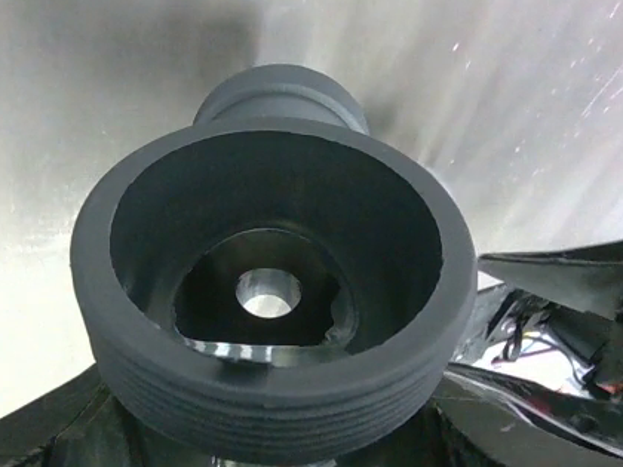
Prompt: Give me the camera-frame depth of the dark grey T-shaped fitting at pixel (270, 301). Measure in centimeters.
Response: 13.3

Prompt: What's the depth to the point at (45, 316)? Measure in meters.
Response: 0.218

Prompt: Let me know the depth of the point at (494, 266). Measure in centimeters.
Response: 32.6

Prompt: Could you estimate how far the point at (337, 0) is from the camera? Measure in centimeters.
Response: 20.2

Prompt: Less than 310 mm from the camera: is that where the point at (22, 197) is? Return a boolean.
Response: true

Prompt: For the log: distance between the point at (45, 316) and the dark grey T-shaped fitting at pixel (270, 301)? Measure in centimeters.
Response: 12.8

